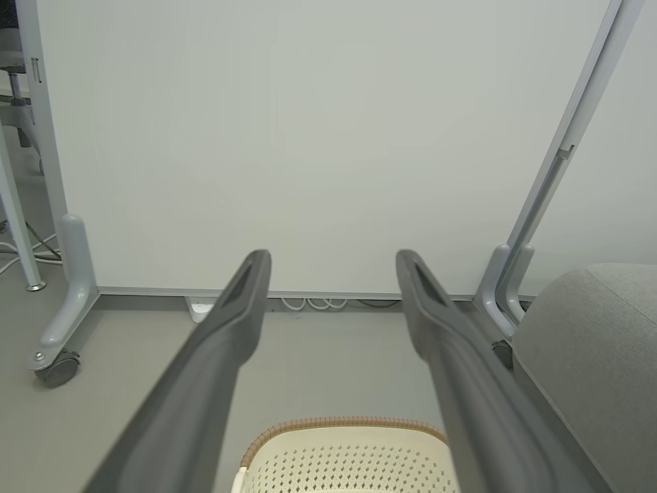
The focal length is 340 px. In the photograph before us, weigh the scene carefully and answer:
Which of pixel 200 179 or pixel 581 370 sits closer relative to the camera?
pixel 581 370

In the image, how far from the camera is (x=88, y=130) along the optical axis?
564 millimetres

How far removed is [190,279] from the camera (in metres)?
0.743

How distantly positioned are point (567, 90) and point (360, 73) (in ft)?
1.446

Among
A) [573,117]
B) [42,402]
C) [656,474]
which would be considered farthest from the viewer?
[573,117]

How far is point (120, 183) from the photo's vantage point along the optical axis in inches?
24.27

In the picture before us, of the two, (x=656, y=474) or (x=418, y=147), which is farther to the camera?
(x=418, y=147)

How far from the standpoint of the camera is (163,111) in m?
0.565

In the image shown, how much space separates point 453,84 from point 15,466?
94.0cm

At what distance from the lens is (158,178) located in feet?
2.039

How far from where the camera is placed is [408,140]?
2.123ft

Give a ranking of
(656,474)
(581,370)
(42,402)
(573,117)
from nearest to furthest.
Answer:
(656,474)
(581,370)
(42,402)
(573,117)

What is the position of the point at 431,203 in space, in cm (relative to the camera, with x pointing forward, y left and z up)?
(72.9, -22.9, 9.7)

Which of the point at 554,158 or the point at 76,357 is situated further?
the point at 554,158

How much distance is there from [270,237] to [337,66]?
35.7 cm

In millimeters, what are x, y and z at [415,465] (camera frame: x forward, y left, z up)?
(478, -125, -318)

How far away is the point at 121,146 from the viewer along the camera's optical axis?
23.03 inches

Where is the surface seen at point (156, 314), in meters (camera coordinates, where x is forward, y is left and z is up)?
(0.785, 0.396, -0.157)

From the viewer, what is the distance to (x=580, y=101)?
25.94 inches

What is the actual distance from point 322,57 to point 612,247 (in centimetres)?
93.2

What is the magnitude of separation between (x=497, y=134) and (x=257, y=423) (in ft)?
2.375

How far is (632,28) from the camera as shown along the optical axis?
587mm

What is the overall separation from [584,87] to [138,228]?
0.956 meters
